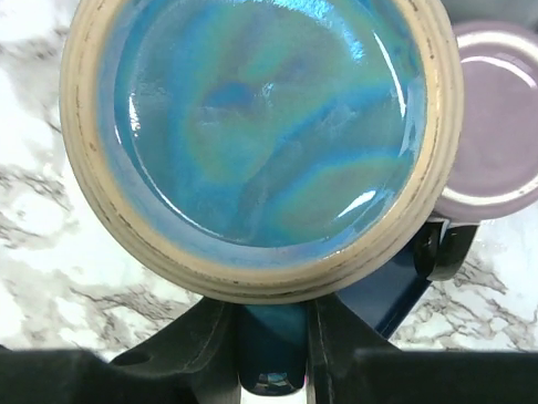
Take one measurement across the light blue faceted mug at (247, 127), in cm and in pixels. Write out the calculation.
Physical size ≈ 7.8 cm
Endpoints: (63, 127), (459, 127)
Size in pixels = 459 - 63 = 396 px
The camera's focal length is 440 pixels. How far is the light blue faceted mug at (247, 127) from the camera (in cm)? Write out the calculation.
Distance from the camera = focal length * physical size / size in pixels = 440 * 7.8 / 396 = 8.7 cm
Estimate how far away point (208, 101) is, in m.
0.086
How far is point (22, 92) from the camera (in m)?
0.272
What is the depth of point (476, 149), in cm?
17.9
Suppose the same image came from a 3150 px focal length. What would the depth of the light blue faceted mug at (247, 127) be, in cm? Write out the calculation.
Distance from the camera = focal length * physical size / size in pixels = 3150 * 7.8 / 396 = 62.0 cm
